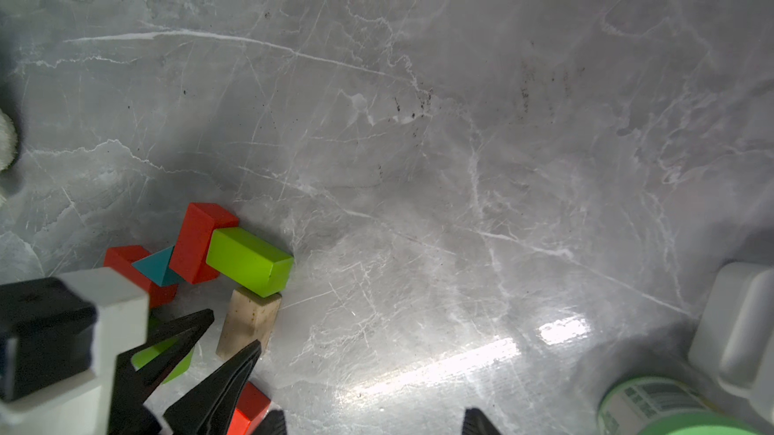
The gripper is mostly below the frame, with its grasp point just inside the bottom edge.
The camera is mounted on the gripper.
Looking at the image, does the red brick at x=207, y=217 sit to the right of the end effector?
no
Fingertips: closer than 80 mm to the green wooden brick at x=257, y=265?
no
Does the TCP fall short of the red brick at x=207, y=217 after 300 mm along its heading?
no
